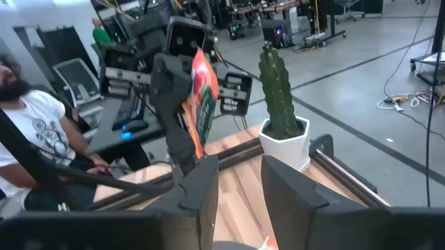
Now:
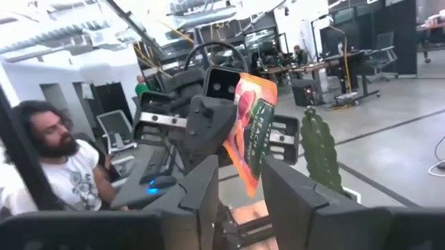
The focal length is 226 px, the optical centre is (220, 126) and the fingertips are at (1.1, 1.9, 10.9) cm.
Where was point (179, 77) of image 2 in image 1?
[141, 22]
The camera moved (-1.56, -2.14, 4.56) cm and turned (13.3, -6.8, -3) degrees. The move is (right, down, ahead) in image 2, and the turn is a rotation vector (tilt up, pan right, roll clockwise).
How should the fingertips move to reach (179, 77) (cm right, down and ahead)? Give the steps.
Same point in image 1: (141, 22)
Lens distortion: small
Without the rotation = (141, 22) rotated by (-13.3, 6.8, 3) degrees = (178, 80)
Parallax in y = 80 − 77 = 3 px, too small to triangulate
Depth ≈ 32.7 cm
Right of the camera = (x − centre x) × depth / focal length = (179 − 220) × 32.7 / 226 = -5.9 cm
Down from the camera = (y − centre y) × depth / focal length = (77 − 126) × 32.7 / 226 = -7.1 cm
Offset = (right, down, depth) − fingertips = (-5.9, -7.1, 32.7) − (1.1, 1.9, 10.9) = (-7.0, -9.0, 21.8) cm
If I closed now, would that point be between the fingertips? no
